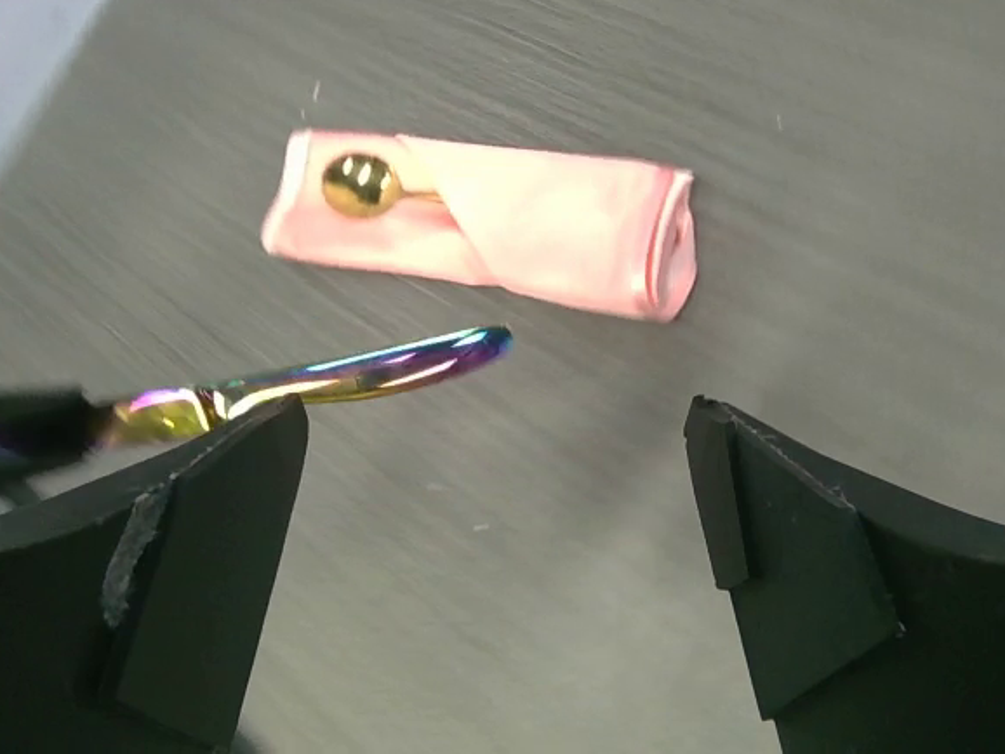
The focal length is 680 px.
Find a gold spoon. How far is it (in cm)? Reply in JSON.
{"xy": [360, 188], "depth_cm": 39.8}
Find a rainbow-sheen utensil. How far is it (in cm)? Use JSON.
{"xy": [155, 416], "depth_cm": 23.6}
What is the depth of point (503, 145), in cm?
40.1
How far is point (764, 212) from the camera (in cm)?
34.5
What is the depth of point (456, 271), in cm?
38.5
